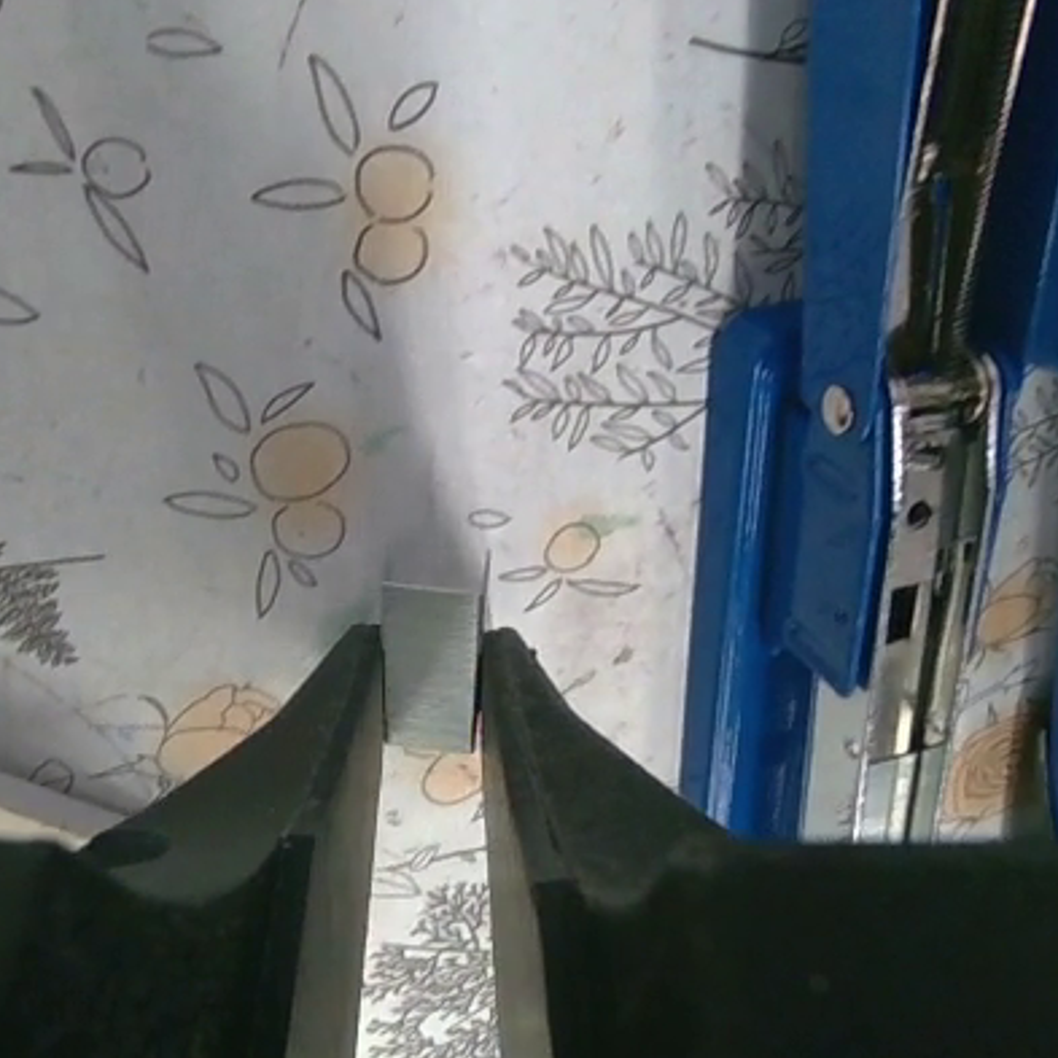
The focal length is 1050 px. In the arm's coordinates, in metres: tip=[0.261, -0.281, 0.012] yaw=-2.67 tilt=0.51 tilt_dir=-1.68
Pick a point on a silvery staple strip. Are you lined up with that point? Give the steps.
Silvery staple strip: at (432, 625)
Spot straight below the gripper: (426, 651)
Error right in the picture ≈ 0.000 m
Error up in the picture ≈ 0.007 m
Picture right, in the arm's axes = (cos(yaw), sin(yaw)) = (cos(-2.67), sin(-2.67)) = (-0.891, -0.454)
Picture up, in the arm's axes = (-sin(yaw), cos(yaw)) = (0.454, -0.891)
Move = error right × picture right + error up × picture up = 0.000 × (-0.891, -0.454) + 0.007 × (0.454, -0.891) = (0.003, -0.006) m
New position = tip + move = (0.261, -0.281) + (0.003, -0.006) = (0.264, -0.287) m
Distance to move = √(0.003² + (-0.006)²) = 0.007 m
Lined up (within 0.02 m)? 0.007 < 0.02, so yes
